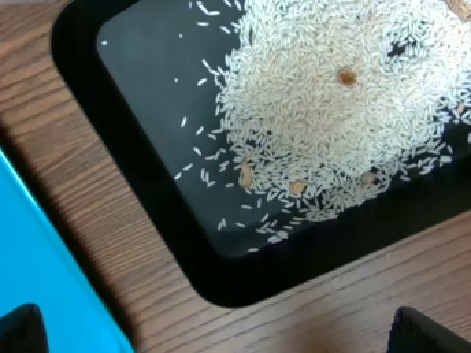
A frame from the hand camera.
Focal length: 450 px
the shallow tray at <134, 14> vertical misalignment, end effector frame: 1.8 inches up.
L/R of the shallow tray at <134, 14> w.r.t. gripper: Left.
